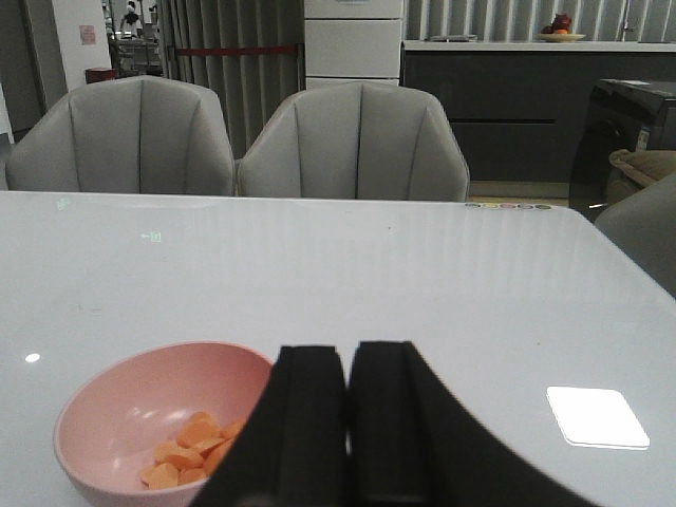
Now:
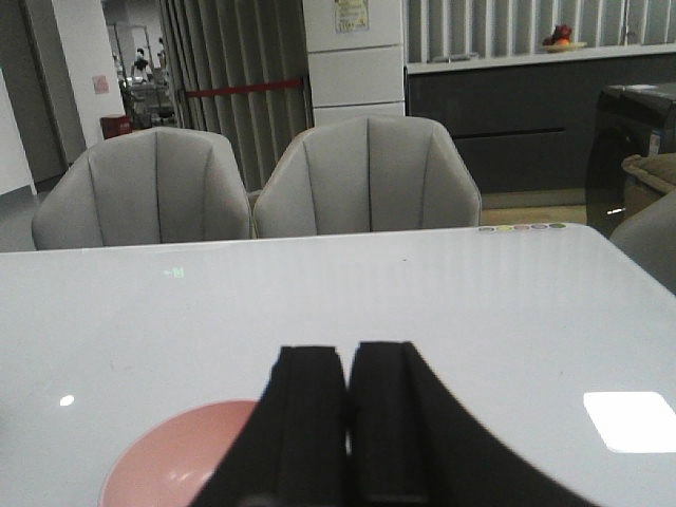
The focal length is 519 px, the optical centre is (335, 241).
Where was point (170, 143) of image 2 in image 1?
[156, 92]
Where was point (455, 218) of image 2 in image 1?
[442, 193]
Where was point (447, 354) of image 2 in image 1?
[425, 318]
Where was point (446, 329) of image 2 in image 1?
[425, 294]
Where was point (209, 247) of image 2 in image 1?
[190, 200]
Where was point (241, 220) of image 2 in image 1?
[225, 177]
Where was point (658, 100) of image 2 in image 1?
[650, 96]
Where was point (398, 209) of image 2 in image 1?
[385, 180]
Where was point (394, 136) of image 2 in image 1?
[387, 106]
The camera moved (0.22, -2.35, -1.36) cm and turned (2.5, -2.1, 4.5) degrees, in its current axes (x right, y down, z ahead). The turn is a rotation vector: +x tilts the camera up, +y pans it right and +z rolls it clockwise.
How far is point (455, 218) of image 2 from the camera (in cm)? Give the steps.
Match in image 1: (442, 193)
Lens distortion: small
Without the rotation = (442, 193) rotated by (-2.5, 2.1, -4.5) degrees = (458, 206)
Parallax in y = 206 - 218 = -12 px
Pixels from centre = 206 - 241 = -35 px
Depth = (focal length × move down - pixels from centre × move ahead) / parallax = (519 × (-2.35) - (-35) × (-1.36)) / (-12) = (-1219.65 - 47.6) / (-12) = -1267.25 / (-12) = 105.6 cm
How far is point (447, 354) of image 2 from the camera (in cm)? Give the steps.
Match in image 1: (425, 318)
Lens distortion: small
Without the rotation = (425, 318) rotated by (-2.5, 2.1, -4.5) degrees = (452, 334)
Parallax in y = 334 - 354 = -20 px
Pixels from centre = 334 - 241 = 93 px
Depth = (focal length × move down - pixels from centre × move ahead) / parallax = (519 × (-2.35) - 93 × (-1.36)) / (-20) = (-1219.65 - (-126.48)) / (-20) = -1093.17 / (-20) = 54.7 cm
